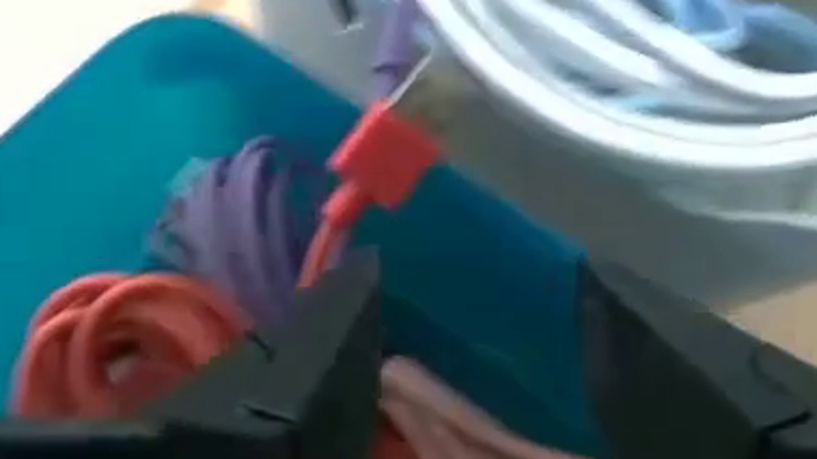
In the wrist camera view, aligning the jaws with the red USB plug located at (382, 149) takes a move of 1.7 cm left and 1.5 cm up.
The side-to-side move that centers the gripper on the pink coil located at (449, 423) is 0.4 cm left.
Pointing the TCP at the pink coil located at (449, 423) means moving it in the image down.
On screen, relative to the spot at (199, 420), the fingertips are higher.
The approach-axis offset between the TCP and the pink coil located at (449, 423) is 2.7 cm.
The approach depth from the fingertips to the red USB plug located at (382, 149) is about 2.7 cm.
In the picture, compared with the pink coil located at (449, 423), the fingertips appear higher.
